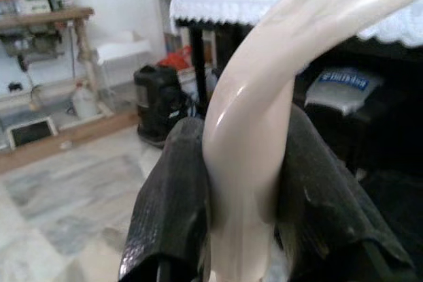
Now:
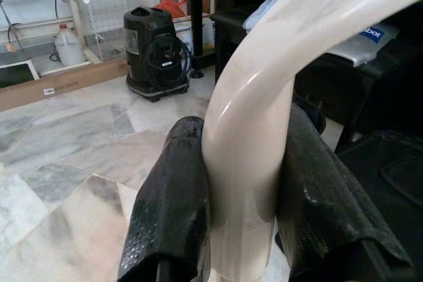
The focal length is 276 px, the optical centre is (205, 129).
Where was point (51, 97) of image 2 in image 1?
[68, 150]
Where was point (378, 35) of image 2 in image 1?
[363, 84]
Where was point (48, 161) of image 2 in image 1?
[65, 213]
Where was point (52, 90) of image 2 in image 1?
[69, 143]
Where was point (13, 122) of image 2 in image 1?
[33, 176]
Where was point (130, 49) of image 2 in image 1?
[140, 102]
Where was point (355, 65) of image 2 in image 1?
[345, 113]
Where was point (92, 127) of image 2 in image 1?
[106, 177]
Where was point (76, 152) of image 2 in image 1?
[91, 204]
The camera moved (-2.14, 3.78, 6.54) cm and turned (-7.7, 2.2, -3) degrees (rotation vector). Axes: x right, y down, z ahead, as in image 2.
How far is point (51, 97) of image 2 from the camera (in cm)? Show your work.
Same point in image 1: (68, 150)
Lens distortion: small
With the camera's turn undone = (68, 150) rotated by (7.7, -2.2, 3) degrees = (54, 105)
Shift in y = 105 − 97 = 8 px, too small to triangulate
Depth by eye ≈ 142.4 cm
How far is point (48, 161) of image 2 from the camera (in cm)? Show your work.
Same point in image 1: (65, 213)
Lens distortion: small
With the camera's turn undone = (65, 213) rotated by (7.7, -2.2, 3) degrees = (53, 168)
Shift in y = 168 − 161 = 7 px, too small to triangulate
Depth by eye ≈ 105.8 cm
